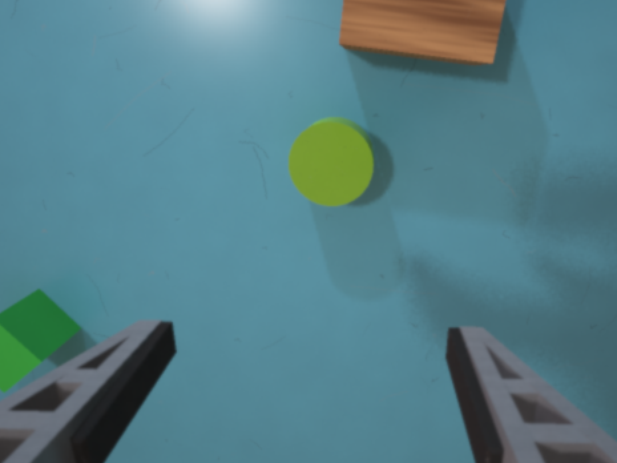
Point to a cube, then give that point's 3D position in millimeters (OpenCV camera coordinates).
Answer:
[17, 339], at (-156, 58, 259)

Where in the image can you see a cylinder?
(331, 161)

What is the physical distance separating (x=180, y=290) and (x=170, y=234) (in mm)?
36

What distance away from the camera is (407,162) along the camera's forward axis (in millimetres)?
228

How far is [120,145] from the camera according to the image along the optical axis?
0.249 metres

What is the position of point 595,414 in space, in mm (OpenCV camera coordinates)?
(178, 114, 262)

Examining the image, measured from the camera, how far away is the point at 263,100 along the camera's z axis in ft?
0.752

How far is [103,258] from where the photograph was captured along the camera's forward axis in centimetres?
27.5

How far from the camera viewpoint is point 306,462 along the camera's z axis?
30.6cm

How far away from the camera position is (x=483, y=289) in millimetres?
246

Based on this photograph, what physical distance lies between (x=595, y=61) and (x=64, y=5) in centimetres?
26.3

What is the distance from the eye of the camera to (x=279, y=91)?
8.91 inches

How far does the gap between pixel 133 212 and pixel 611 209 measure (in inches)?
10.35

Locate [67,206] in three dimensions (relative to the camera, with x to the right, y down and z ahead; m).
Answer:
(-0.137, -0.014, 0.267)

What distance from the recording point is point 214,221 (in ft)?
0.840
